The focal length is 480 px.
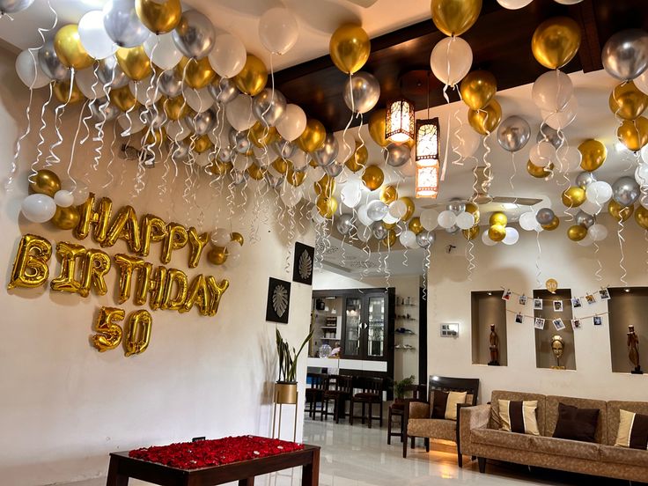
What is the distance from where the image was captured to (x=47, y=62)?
3100 millimetres

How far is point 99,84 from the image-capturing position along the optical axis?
3.27m

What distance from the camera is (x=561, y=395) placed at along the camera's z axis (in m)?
6.25

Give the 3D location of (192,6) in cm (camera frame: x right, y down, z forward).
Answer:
(-83, -149, 303)

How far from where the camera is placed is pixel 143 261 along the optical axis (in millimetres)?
4441

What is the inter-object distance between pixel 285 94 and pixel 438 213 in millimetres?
3181

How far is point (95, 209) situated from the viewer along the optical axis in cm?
407

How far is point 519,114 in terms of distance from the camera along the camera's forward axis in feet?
13.5

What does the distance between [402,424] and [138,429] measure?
3.68 metres

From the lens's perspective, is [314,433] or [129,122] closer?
[129,122]

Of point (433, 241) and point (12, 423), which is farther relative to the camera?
point (433, 241)

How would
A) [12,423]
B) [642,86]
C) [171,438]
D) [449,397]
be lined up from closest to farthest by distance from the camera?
[642,86]
[12,423]
[171,438]
[449,397]

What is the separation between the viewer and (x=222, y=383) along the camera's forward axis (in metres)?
5.12

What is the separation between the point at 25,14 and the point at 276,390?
13.3 ft

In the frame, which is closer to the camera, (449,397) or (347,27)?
(347,27)

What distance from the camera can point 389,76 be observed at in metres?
3.43

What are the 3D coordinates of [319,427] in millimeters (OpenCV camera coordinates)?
(-86, 3281, 8547)

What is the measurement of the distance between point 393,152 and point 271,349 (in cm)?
295

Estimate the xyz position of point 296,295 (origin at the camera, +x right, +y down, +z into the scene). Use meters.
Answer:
(-0.36, 0.69, 6.29)

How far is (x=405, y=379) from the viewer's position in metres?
9.79

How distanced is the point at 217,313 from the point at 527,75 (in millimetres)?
3693

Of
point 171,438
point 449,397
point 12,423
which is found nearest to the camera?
point 12,423

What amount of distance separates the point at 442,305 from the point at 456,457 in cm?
221
